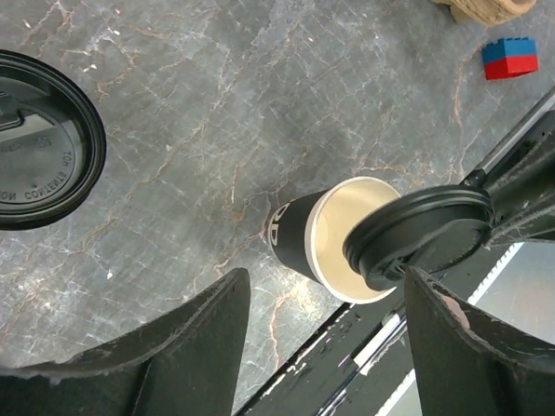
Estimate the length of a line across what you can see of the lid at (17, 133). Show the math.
True size ≈ 9.6 cm
Edge pixels: (17, 53), (17, 229)
Size in pixels = 229 - 53 = 176 px
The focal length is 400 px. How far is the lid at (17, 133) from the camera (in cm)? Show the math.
Depth = focal length × true size / size in pixels = 400 × 9.6 / 176 = 21.8 cm
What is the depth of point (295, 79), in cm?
37.1
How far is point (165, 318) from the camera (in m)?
0.095
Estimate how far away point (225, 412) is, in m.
0.114
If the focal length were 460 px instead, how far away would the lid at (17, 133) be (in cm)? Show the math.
Depth = focal length × true size / size in pixels = 460 × 9.6 / 176 = 25.1 cm
